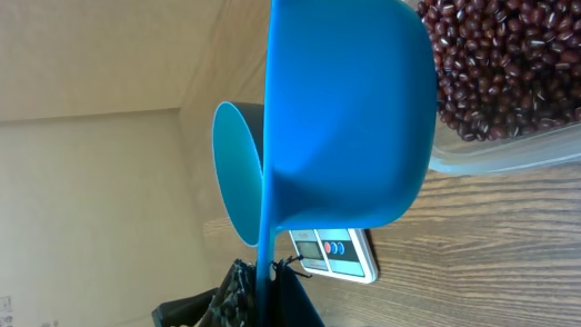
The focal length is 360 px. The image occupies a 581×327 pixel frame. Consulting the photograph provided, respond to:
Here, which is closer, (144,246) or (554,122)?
(554,122)

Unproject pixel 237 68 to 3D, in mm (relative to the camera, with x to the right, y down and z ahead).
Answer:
(-96, -170, 634)

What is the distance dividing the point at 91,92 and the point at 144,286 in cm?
58.3

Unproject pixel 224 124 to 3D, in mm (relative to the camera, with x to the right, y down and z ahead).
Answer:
(-83, -50, 452)

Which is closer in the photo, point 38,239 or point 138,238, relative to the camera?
point 38,239

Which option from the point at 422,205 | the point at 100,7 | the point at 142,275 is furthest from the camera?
the point at 142,275

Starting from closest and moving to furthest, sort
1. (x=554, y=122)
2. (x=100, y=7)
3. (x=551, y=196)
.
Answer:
(x=554, y=122) → (x=551, y=196) → (x=100, y=7)

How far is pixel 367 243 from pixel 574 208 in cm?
19.3

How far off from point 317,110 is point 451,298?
10.79 inches

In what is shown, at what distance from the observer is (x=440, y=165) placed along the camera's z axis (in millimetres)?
201

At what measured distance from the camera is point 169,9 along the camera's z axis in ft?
2.030

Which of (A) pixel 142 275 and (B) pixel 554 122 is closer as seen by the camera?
(B) pixel 554 122

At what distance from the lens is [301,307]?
6.9 cm

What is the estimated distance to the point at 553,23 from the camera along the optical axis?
0.170 meters

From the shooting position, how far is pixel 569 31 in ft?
0.550

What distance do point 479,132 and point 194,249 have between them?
1.072 m

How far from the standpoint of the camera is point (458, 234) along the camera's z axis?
0.925 feet

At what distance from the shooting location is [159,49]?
739 millimetres

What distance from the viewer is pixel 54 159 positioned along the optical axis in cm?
96.4

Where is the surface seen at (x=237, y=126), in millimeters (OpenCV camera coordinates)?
(-68, -48, 457)

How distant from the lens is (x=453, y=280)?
0.964 ft

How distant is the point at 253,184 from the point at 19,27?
47.6 cm

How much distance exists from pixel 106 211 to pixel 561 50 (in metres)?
1.098
